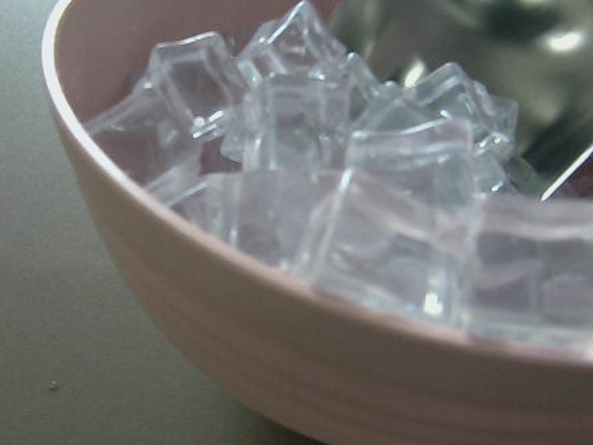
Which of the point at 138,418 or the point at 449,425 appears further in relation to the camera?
the point at 138,418

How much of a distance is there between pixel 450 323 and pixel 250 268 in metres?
0.054

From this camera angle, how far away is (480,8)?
20.5 centimetres

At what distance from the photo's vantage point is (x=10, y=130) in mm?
299

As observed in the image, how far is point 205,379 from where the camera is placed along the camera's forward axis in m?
0.222

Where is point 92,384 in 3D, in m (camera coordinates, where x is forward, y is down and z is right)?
(0.219, 0.058, -0.073)

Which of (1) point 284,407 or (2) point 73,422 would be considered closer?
(1) point 284,407

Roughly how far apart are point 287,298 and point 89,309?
157mm

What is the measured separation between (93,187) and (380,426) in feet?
0.244

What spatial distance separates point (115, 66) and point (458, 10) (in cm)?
11.1

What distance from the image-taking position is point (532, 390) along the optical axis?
0.106 m

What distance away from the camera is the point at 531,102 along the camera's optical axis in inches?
7.83

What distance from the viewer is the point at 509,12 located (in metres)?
0.202

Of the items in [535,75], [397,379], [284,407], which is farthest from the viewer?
[535,75]

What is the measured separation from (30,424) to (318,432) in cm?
12.2

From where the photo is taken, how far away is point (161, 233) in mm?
113

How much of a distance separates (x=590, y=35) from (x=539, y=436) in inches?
5.02

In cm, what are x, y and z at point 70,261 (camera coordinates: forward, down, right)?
(25.2, 1.6, -9.3)

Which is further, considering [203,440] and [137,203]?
[203,440]

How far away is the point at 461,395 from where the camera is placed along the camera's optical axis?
108 mm

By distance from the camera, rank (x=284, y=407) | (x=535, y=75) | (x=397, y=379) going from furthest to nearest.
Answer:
1. (x=535, y=75)
2. (x=284, y=407)
3. (x=397, y=379)

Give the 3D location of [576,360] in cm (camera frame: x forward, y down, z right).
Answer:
(10.0, 2.1, 4.3)

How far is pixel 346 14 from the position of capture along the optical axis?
22.4cm
